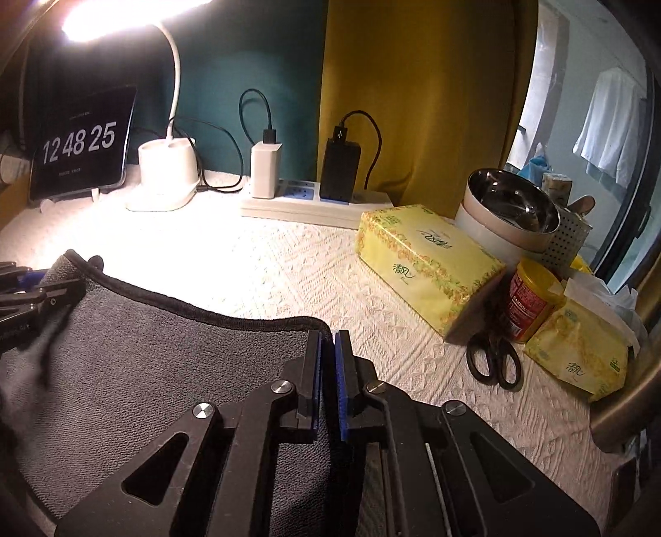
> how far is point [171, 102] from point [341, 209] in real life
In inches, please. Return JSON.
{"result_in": 12.6}
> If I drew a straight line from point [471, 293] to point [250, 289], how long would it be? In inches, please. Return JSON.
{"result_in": 6.6}
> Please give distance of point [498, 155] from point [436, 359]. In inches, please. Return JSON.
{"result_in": 11.1}
